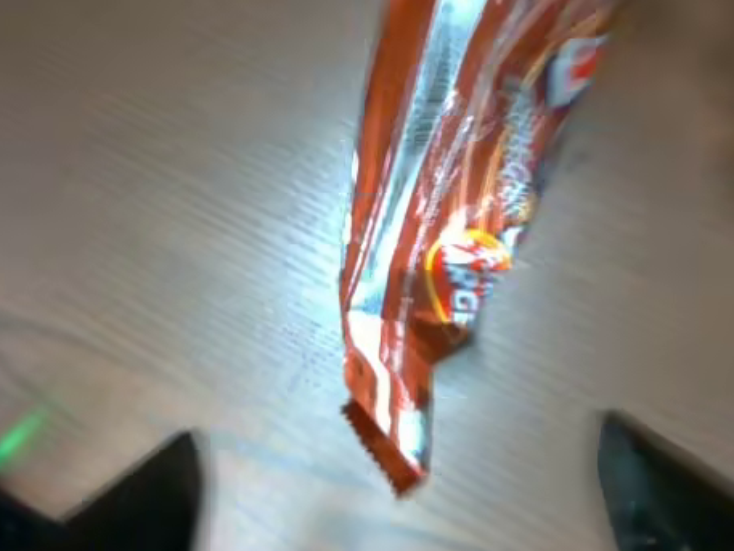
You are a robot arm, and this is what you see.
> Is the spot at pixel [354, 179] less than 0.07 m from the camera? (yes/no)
No.
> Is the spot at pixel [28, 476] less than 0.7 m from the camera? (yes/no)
Yes.
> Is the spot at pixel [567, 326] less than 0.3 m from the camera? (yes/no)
Yes.
